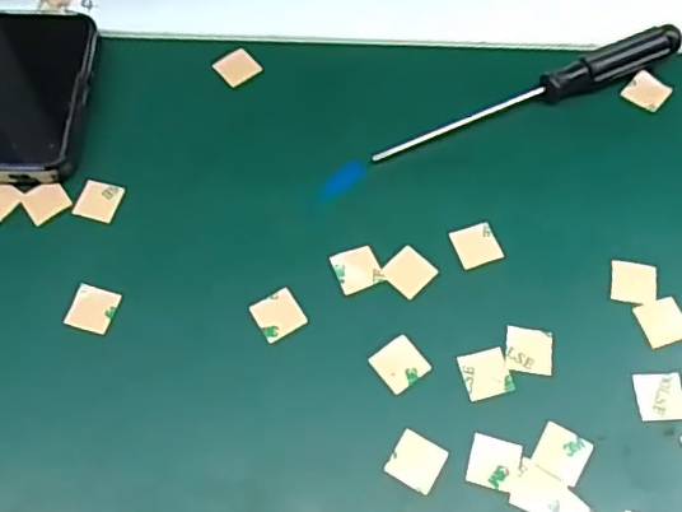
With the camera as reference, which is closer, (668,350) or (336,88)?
(668,350)

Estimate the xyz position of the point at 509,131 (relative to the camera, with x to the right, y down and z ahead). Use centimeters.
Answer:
(6.6, -4.8, 28.4)

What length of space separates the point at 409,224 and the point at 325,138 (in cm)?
4.9

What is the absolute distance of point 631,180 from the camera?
0.901 feet

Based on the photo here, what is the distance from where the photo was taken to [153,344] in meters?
0.249

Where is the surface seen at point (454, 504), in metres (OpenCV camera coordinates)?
(0.035, 0.076, 0.223)

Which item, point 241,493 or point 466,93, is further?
point 466,93

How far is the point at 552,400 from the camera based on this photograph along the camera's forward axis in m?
0.237

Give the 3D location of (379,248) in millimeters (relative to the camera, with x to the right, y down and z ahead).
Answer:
(14, -3, 263)

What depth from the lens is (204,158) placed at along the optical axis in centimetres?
28.1

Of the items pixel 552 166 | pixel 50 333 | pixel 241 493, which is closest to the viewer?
pixel 241 493

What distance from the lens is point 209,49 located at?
0.306 m

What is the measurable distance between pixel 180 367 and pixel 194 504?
0.045 m

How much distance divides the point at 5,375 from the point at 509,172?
19.3cm

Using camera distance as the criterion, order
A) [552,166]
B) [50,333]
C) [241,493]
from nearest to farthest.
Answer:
[241,493], [50,333], [552,166]

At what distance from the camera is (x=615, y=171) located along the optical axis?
277 millimetres

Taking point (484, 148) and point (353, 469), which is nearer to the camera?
point (353, 469)

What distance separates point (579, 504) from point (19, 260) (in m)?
0.207

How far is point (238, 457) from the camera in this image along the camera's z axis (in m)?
0.231

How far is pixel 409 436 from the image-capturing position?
9.16 inches

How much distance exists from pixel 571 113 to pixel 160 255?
16.8cm

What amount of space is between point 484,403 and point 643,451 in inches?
2.01

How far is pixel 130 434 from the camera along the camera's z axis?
23.5cm
